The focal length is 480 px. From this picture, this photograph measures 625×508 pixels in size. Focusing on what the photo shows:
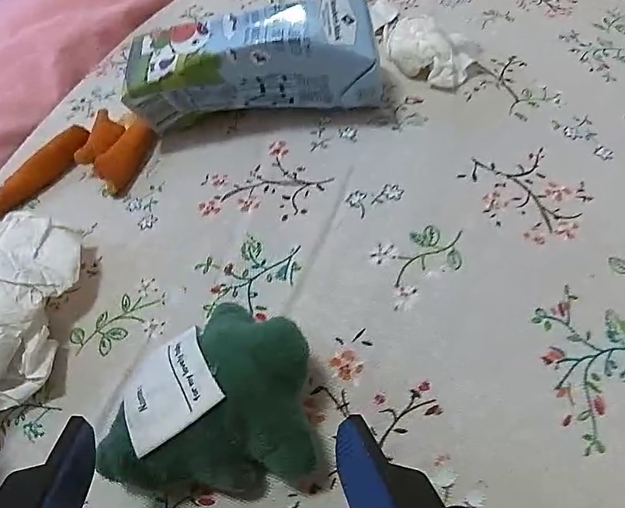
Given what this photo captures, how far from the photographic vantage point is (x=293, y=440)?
4.72 inches

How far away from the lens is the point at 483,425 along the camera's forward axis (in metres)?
0.129

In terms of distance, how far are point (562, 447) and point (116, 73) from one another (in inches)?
14.02

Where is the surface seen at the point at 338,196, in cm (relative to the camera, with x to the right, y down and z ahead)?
(1.1, -2.4, 19.8)

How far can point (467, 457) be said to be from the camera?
0.404 ft

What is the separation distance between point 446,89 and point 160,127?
0.502 feet

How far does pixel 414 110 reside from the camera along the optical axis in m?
0.226

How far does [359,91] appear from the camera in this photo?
21.3 centimetres

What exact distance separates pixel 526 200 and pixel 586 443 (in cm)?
9.6

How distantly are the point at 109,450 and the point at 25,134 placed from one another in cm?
27.8

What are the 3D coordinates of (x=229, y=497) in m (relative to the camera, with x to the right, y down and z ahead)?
(-0.022, 0.072, 0.127)

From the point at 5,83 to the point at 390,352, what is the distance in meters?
0.358

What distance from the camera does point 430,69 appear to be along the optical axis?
0.239m

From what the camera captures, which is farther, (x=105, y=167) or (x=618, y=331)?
(x=105, y=167)

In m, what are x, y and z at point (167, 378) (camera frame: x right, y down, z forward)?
(-0.041, 0.035, 0.128)

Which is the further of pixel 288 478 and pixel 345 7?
pixel 345 7

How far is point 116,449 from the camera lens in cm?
12.1

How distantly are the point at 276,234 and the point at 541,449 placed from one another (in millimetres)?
126

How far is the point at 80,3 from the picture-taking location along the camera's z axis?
0.373 metres

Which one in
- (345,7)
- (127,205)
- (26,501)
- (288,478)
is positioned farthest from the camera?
(127,205)

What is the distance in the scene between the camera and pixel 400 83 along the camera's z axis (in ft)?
0.798

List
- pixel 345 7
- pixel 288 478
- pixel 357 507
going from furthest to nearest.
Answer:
pixel 345 7 → pixel 288 478 → pixel 357 507

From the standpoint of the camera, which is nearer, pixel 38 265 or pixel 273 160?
pixel 38 265
